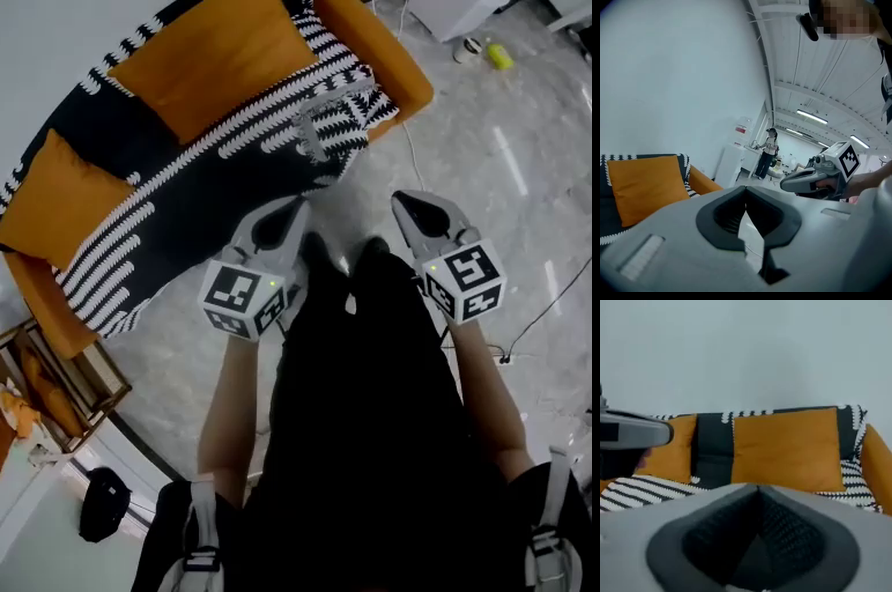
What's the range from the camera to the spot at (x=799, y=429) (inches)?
It's about 33.2 inches away.
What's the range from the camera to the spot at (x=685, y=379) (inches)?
It's about 40.6 inches away.
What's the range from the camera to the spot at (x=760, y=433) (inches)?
It's about 35.3 inches away.
